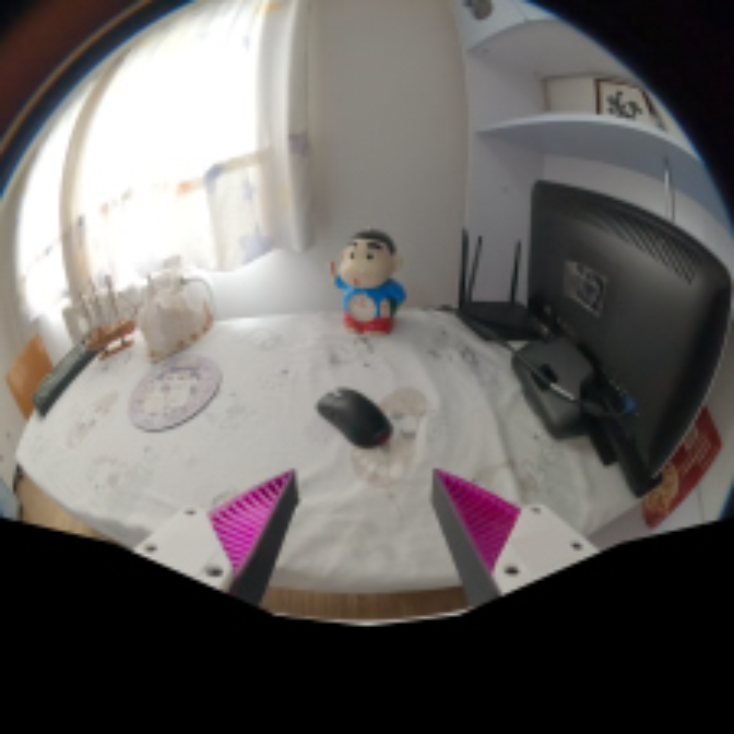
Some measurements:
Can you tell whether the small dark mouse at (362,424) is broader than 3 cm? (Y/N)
Y
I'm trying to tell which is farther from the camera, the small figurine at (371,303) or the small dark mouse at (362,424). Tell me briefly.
I think the small figurine.
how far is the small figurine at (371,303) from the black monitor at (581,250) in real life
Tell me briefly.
Estimated: 41.7 cm.
